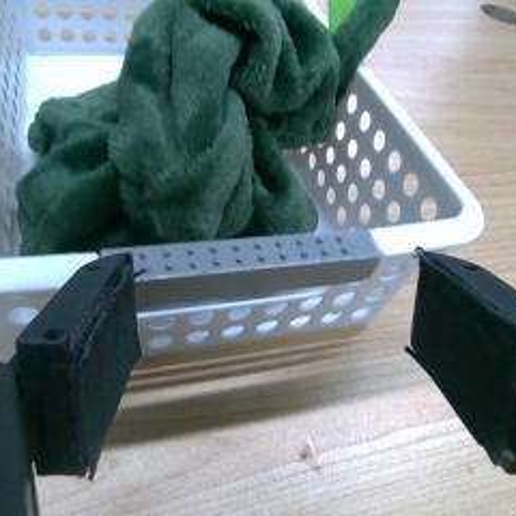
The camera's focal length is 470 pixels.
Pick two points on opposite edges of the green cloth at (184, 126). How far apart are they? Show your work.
Actual size ≈ 14.5 cm
Endpoints: (31, 126), (332, 126)
Apparent size = 332 - 31 = 301 px
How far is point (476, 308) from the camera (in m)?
0.079
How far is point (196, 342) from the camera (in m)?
0.183
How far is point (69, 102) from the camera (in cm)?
22.9
